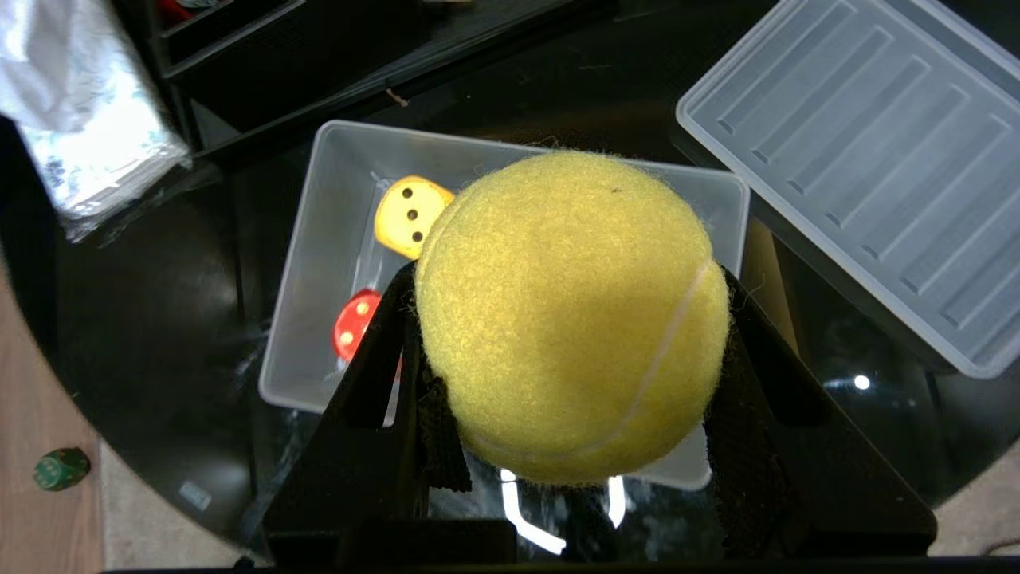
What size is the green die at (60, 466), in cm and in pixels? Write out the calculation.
Real size ≈ 6.8 cm
Opposite edges: (54, 449), (68, 487)
Apparent size = sqrt((68 - 54)^2 + (487 - 449)^2) = 40 px
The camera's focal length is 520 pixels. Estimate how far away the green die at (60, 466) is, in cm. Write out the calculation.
Depth = focal length * real size / apparent size = 520 * 6.8 / 40 = 88.4 cm
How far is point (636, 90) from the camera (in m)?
0.391
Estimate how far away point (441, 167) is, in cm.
36.1
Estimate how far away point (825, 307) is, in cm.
35.5
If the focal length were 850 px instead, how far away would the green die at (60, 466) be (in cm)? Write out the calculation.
Depth = focal length * real size / apparent size = 850 * 6.8 / 40 = 144.5 cm
